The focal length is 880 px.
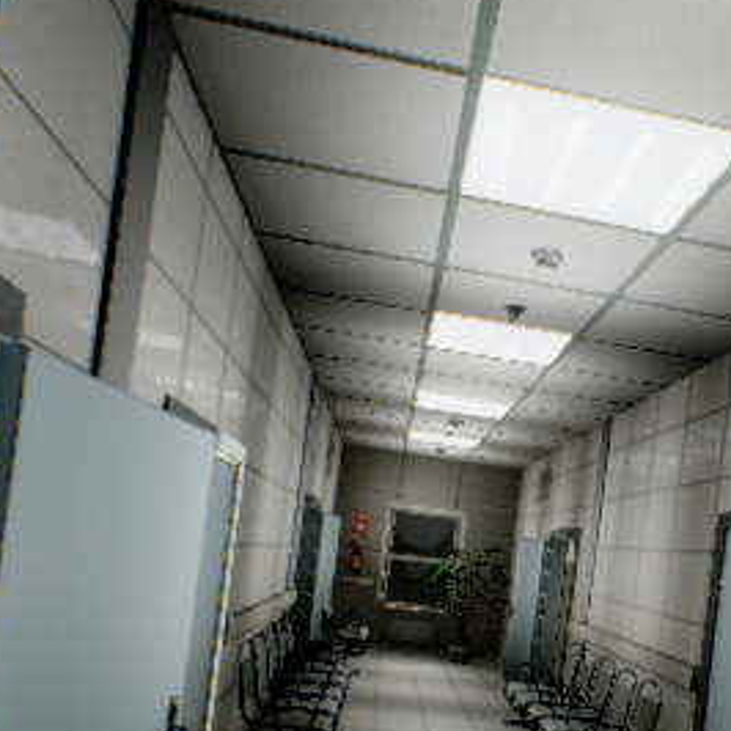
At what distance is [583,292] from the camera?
200 inches

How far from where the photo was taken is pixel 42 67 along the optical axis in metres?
2.39

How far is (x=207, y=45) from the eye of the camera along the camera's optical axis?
11.0ft

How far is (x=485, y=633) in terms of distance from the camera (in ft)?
46.7

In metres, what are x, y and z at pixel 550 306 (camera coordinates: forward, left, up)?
(5.44, -1.14, 0.35)

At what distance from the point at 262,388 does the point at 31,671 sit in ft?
12.7

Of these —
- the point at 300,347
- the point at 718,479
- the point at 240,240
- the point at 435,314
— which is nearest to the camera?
the point at 240,240

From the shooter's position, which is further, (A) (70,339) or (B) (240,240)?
(B) (240,240)

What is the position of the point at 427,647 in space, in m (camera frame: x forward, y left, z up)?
(14.22, -1.00, -4.69)

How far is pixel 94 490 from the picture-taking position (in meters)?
2.48

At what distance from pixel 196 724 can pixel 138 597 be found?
7.51ft

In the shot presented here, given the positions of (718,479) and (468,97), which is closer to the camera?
(468,97)

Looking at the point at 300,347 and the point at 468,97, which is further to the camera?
the point at 300,347

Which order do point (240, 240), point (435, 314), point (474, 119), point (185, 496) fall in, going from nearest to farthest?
point (185, 496) < point (474, 119) < point (240, 240) < point (435, 314)

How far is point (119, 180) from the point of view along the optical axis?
9.61ft

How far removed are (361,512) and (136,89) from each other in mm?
12171

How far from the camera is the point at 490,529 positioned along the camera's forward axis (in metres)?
14.6

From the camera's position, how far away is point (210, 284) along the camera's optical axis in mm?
4272

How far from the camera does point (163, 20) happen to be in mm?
3175

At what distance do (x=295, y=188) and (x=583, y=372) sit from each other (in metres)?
3.39

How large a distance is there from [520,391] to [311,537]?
159 inches

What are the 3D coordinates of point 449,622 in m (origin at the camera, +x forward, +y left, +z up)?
(14.29, -1.37, -4.30)

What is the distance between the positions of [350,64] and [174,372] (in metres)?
1.35
